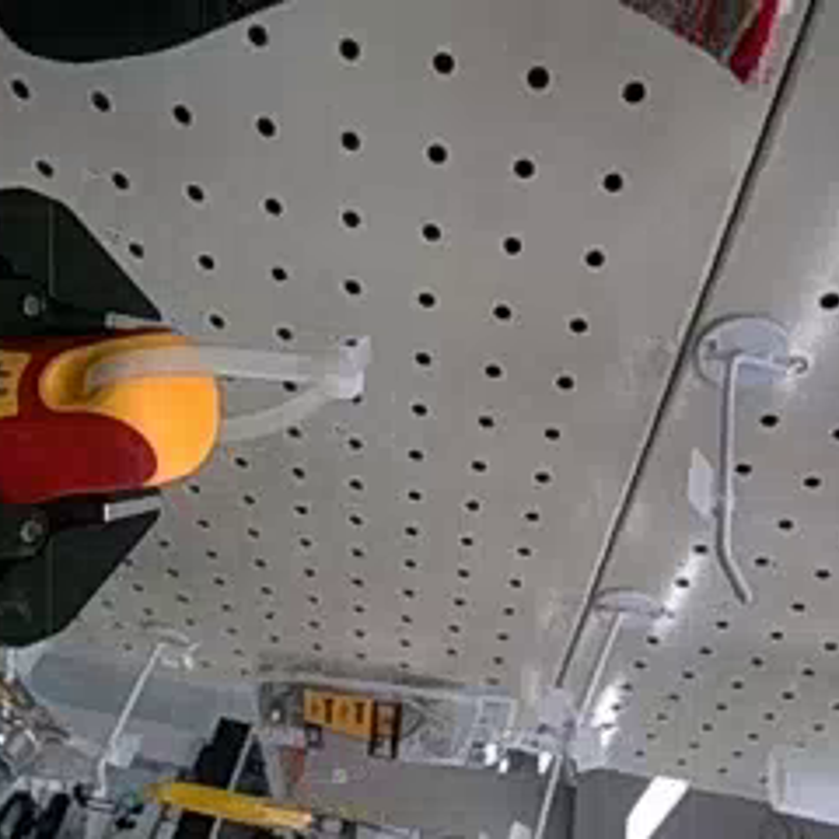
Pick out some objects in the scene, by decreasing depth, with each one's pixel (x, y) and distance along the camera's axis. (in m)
1. white pegboard hook: [620, 606], 0.403 m
2. black object: [386, 721], 0.338 m
3. white pegboard hook: [739, 351], 0.279 m

